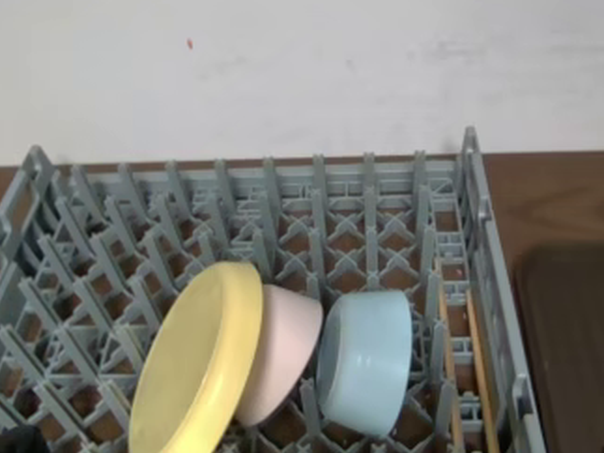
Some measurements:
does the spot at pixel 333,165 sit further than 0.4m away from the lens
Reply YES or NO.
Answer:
YES
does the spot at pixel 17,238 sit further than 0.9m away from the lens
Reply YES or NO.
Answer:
NO
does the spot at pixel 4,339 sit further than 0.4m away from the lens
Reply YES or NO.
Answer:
YES
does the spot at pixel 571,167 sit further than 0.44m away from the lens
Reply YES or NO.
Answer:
YES
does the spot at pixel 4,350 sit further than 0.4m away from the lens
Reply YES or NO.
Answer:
YES
